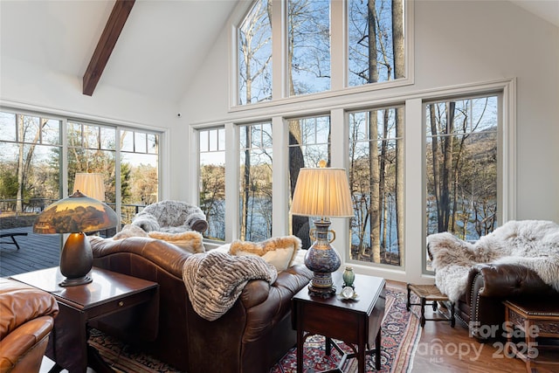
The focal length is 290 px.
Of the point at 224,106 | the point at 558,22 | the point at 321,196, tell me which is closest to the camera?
the point at 321,196

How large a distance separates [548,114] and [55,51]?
240 inches

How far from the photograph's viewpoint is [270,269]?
1737mm

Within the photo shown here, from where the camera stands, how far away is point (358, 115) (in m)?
4.16

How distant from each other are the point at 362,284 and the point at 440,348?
3.24 ft

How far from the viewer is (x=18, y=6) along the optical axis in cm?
337

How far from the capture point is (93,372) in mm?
1941

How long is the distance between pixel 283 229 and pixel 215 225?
1.53 meters

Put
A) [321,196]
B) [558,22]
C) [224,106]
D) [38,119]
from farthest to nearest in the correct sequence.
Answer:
[224,106]
[38,119]
[558,22]
[321,196]

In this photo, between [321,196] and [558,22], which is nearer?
[321,196]

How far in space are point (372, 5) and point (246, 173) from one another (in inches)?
125

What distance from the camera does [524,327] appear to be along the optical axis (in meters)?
1.98

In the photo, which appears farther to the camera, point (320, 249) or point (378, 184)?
point (378, 184)

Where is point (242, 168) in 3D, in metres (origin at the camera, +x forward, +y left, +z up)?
(5.16, 0.67, 0.33)

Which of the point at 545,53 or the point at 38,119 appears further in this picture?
the point at 38,119

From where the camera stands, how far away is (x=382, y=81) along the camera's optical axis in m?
3.92

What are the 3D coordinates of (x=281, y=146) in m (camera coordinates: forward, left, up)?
(4.62, -0.04, 0.65)

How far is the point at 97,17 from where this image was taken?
395 centimetres

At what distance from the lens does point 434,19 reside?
3.55 metres

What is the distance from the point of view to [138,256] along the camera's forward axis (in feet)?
6.27

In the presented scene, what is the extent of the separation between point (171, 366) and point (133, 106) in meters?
4.41

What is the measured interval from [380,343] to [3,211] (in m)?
4.61

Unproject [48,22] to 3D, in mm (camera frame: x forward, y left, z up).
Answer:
(3666, 2964, 2107)
